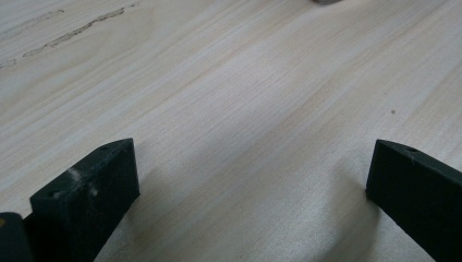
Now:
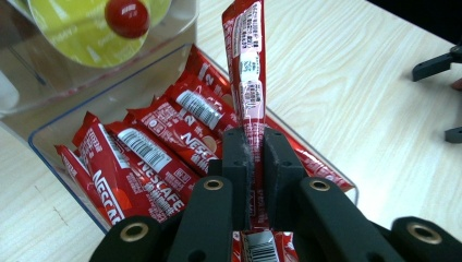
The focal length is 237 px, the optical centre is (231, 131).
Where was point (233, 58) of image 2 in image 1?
out of view
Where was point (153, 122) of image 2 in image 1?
out of view
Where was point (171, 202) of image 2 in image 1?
out of view
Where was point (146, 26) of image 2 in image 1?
out of view
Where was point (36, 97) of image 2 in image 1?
out of view
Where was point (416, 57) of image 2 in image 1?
out of view
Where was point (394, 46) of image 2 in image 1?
out of view
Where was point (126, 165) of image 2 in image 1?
out of view
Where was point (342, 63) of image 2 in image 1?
out of view
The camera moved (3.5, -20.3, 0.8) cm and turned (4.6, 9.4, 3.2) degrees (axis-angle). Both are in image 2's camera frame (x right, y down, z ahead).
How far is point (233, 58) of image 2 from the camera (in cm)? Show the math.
In image 1: out of view, so can't triangulate
Estimated depth: about 10.4 cm
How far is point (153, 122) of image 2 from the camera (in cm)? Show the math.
In image 1: out of view, so can't triangulate
Estimated depth: about 15.8 cm
